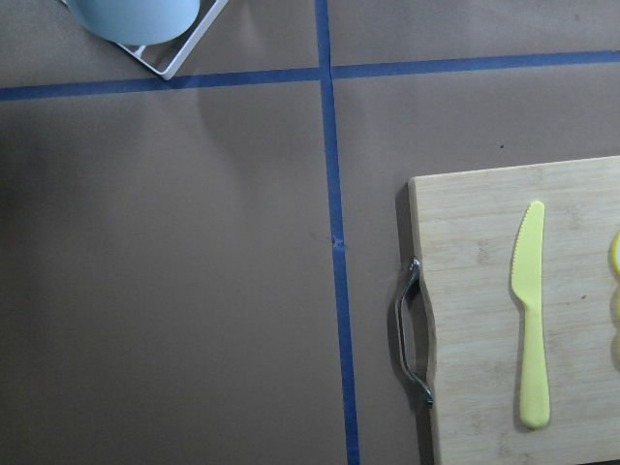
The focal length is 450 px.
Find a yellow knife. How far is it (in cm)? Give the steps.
Location: (526, 276)
Edge pixels: (526, 211), (532, 428)
Apparent size = √((532 − 526)² + (428 − 211)²) = 217 px
Actual size ≈ 16.4 cm
Distance from the camera = focal length × actual size / apparent size = 450 × 16.4 / 217 = 34.0 cm
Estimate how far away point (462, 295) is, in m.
0.340
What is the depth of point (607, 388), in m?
0.345
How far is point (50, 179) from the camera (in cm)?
33.8
